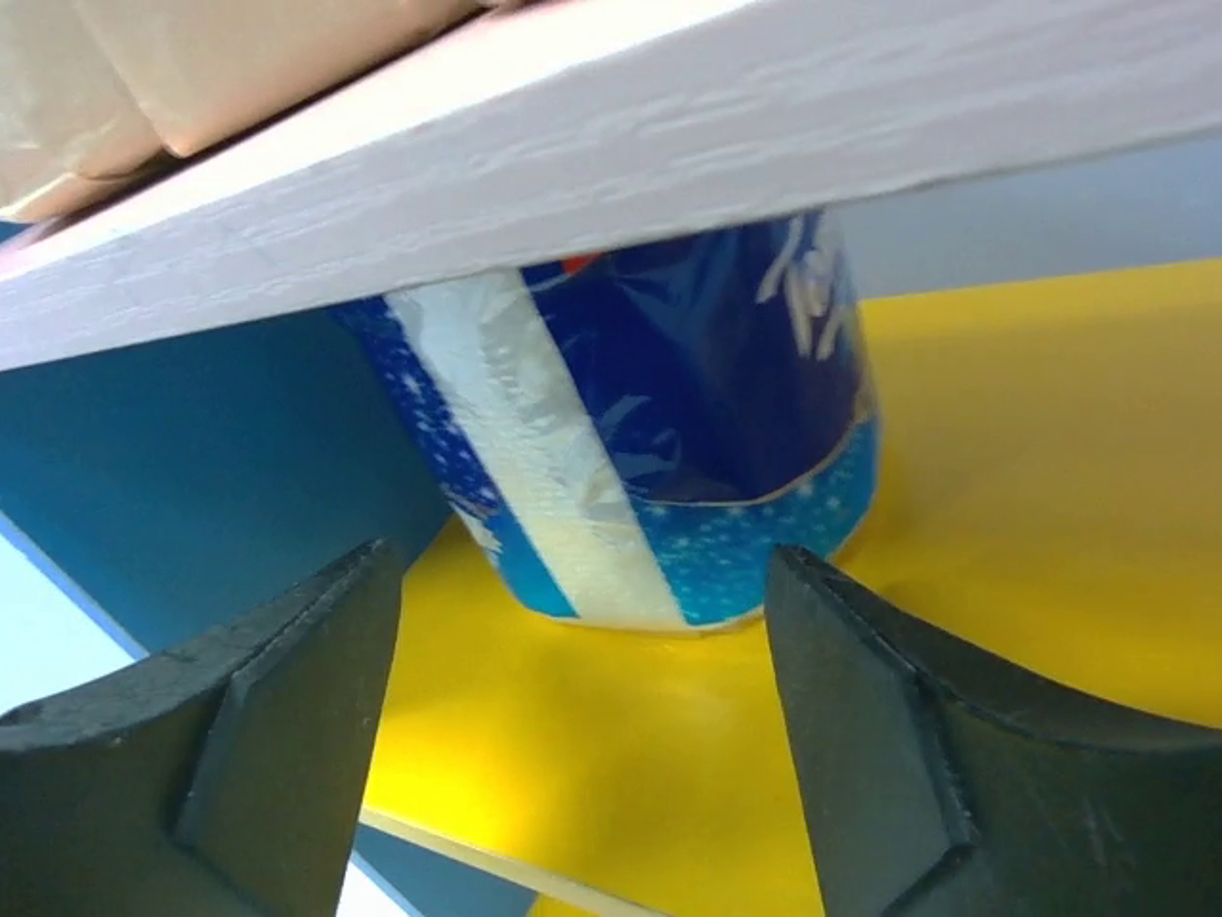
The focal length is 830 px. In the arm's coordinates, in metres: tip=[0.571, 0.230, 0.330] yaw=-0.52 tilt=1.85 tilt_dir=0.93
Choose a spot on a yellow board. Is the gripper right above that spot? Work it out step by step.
Yellow board: at (1142, 524)
Spot straight below the gripper: (582, 558)
Error right in the image ≈ 0.100 m
Error up in the image ≈ 0.012 m
Image right, in the arm's axes = (cos(yaw), sin(yaw)) = (cos(-0.52), sin(-0.52)) = (0.868, -0.497)
Image up, in the arm's axes = (-sin(yaw), cos(yaw)) = (0.497, 0.868)
Move = error right × image right + error up × image up = 0.100 × (0.868, -0.497) + 0.012 × (0.497, 0.868) = (0.093, -0.039) m
Goal = tip + move = (0.571, 0.230) + (0.093, -0.039) = (0.664, 0.191) m
Distance to move = √(0.093² + (-0.039)²) = 0.101 m
Lined up (within 0.02 m)? 0.101 ≥ 0.02, so no
